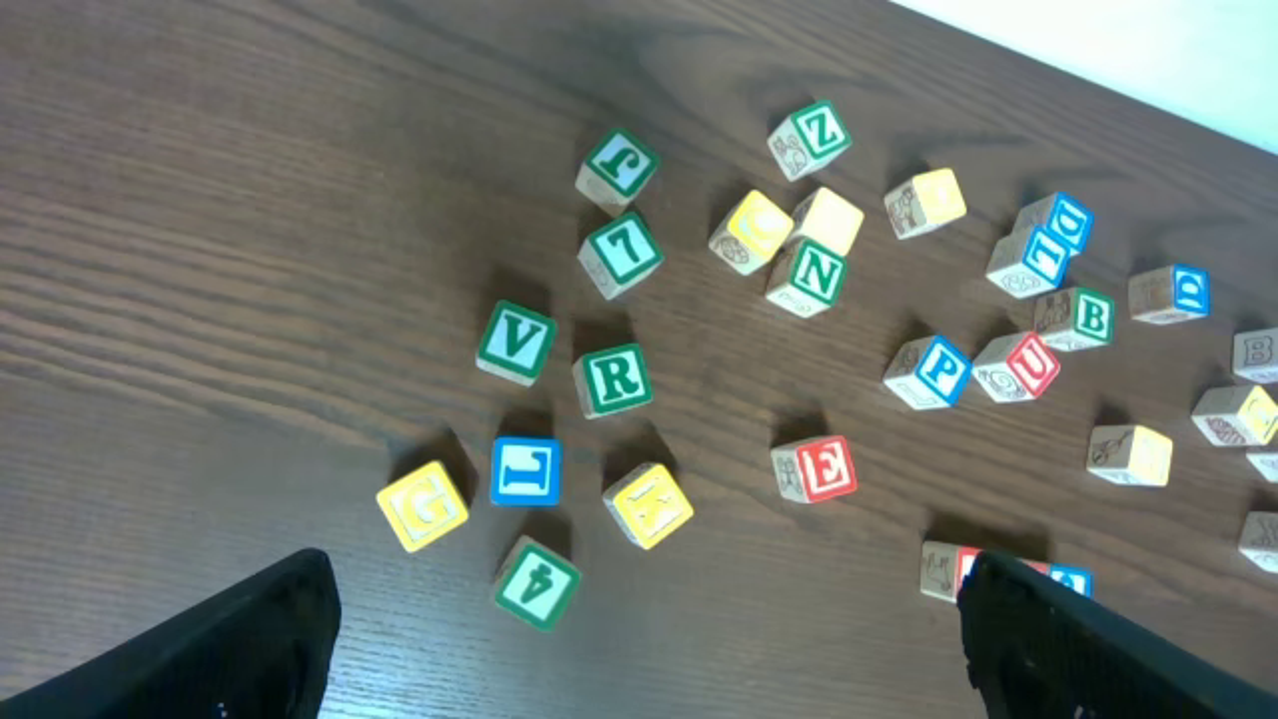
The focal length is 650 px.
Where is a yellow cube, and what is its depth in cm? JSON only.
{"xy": [424, 508], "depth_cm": 28.3}
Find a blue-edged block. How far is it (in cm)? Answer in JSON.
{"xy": [526, 456], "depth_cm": 29.8}
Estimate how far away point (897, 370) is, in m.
0.38
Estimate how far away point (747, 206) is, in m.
0.34
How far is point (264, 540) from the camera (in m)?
0.29
